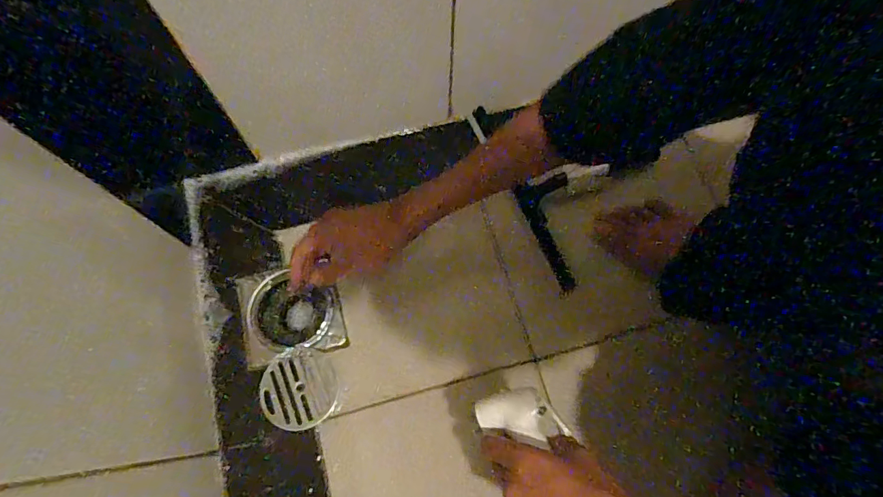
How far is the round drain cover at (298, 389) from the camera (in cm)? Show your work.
Endpoints: (298, 347), (298, 432)
Actual size ≈ 9.8 cm
Size in pixels = 432 - 347 = 85 px
Focal length ≈ 460 px
Distance = focal length · actual size / size in pixels = 460 · 9.8 / 85 = 53.0 cm
